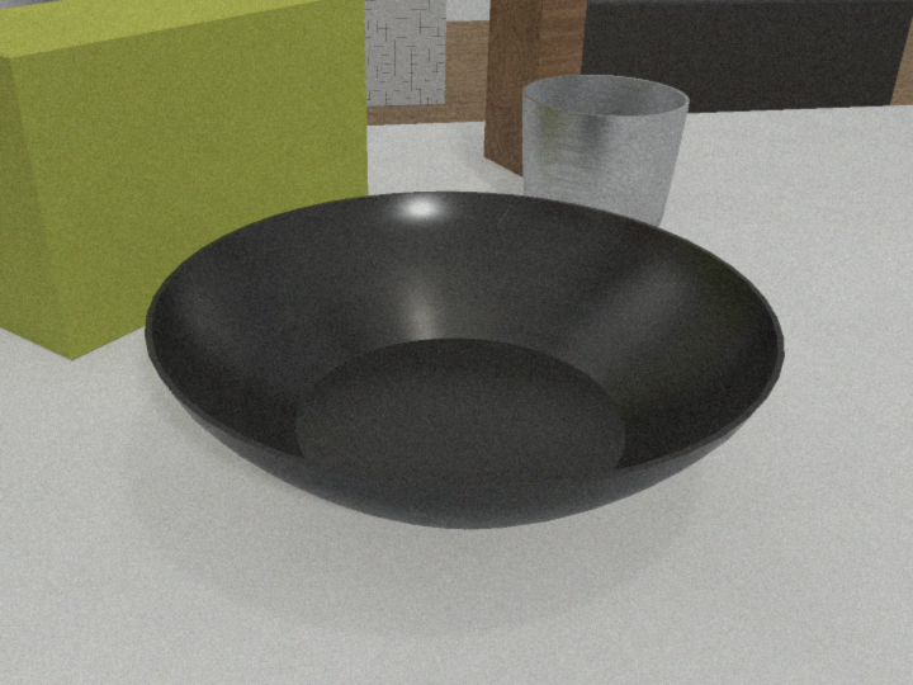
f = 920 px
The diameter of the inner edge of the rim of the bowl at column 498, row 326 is 0.156 metres.
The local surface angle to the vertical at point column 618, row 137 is 3°.
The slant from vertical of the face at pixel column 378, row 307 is 48°.
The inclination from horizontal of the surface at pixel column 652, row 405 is 42°.
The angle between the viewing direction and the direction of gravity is 61°.
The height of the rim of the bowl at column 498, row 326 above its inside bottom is 0.037 metres.
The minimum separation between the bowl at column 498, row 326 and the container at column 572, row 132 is 0.079 metres.
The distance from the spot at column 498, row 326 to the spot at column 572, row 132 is 0.115 metres.
